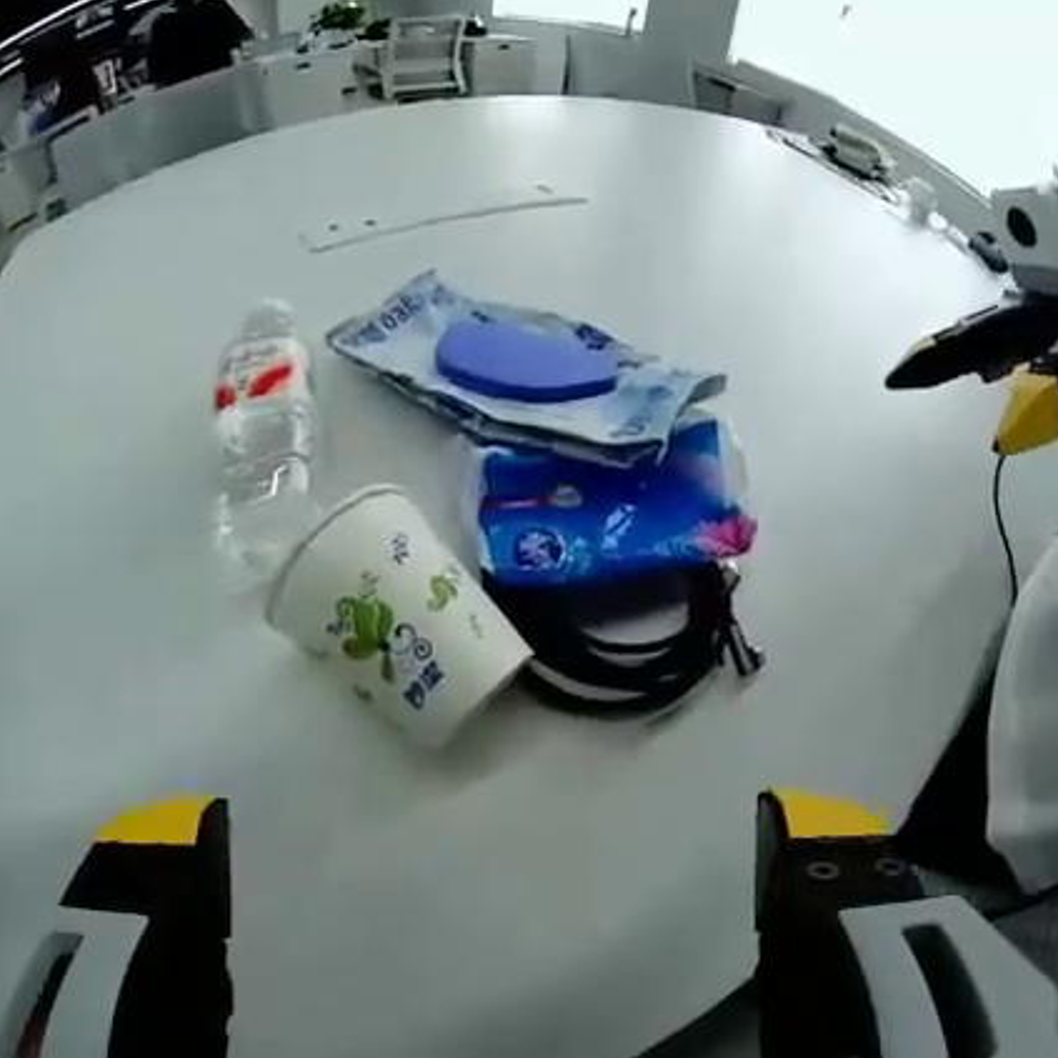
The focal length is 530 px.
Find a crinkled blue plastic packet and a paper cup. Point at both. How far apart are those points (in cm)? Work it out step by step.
Crinkled blue plastic packet: pixel (619, 426), depth ≈ 22.2 cm
Paper cup: pixel (373, 599), depth ≈ 17.1 cm
Difference across the image ≈ 11.9 cm
Depth difference = 22.2 - 17.1 = 5.1 cm
Straight-line distance = sqrt(difference across the image^2 + depth difference^2) = sqrt(11.9^2 + 5.1^2) = 12.9 cm
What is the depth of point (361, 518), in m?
0.179
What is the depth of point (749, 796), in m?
0.198
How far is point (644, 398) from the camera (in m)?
0.234
